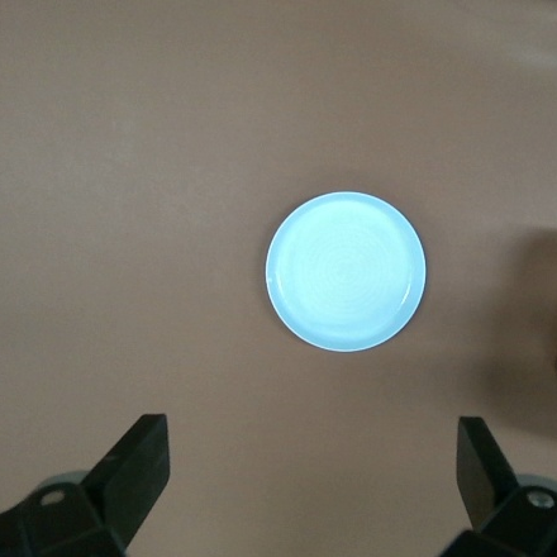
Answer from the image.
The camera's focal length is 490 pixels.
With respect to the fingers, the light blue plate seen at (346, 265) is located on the right.
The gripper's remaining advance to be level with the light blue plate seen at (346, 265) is 422 millimeters.
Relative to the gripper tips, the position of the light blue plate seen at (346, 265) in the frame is higher.
